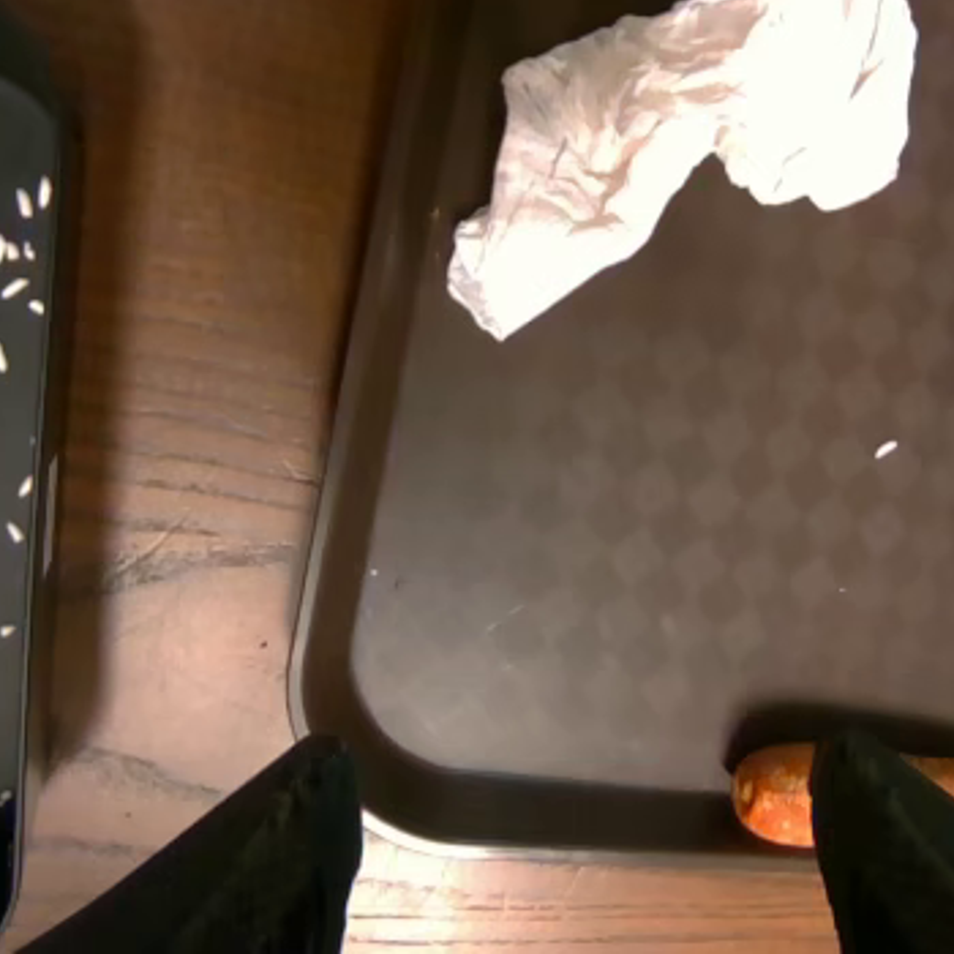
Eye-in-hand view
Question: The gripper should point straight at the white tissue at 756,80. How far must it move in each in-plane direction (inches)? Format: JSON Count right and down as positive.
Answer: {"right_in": 1.4, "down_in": -2.5}

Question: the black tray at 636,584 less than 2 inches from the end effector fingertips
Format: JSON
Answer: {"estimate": false}

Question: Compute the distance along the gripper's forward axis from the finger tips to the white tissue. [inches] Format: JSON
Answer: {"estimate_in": 4.9}

